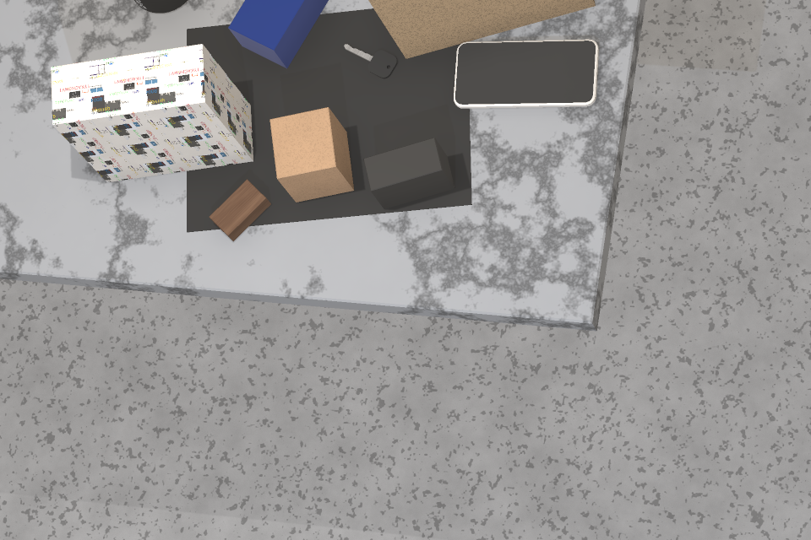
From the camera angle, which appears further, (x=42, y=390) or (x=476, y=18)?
(x=42, y=390)

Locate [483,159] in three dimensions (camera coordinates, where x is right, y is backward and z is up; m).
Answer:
(0.078, -3.479, 0.110)

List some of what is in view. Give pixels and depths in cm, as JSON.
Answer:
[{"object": "phone", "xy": [526, 73], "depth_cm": 348.8}, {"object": "block", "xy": [240, 210], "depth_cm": 350.2}]

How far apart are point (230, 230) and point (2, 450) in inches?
34.69

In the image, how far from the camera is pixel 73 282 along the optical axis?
356.1cm

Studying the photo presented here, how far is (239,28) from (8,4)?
283 millimetres

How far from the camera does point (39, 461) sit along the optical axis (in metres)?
4.26

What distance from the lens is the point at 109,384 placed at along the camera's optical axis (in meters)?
4.27

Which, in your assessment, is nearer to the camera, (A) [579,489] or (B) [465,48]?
(B) [465,48]

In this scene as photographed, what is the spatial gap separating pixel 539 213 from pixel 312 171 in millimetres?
229

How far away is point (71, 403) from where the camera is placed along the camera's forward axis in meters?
4.27

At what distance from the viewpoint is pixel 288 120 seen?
3460 mm

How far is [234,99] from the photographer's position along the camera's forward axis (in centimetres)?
349.2

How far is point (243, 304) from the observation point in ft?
13.98

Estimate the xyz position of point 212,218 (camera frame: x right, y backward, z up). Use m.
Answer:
(-0.195, -3.506, 0.052)

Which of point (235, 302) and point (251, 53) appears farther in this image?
point (235, 302)

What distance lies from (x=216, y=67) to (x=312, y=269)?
0.742 feet

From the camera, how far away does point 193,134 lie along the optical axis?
345.6 cm
